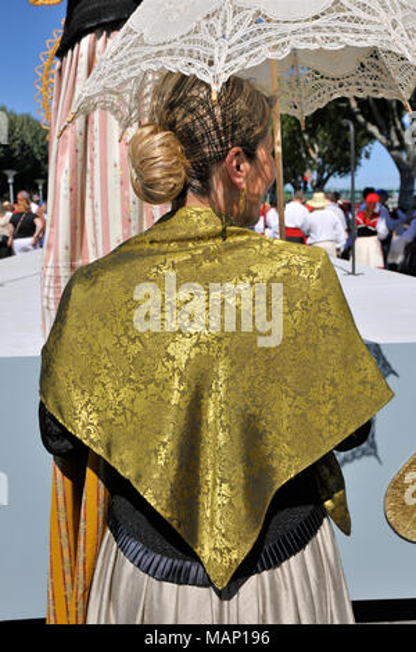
Measure the width of the gold brocade shawl from the image.
0.48 m
How much distance separates the camera from the gold brocade shawl?
1.38 m
Tell me the distance between the white pleated skirt at column 250, row 604 and the gold brocade shawl at column 210, row 375.
0.32 m
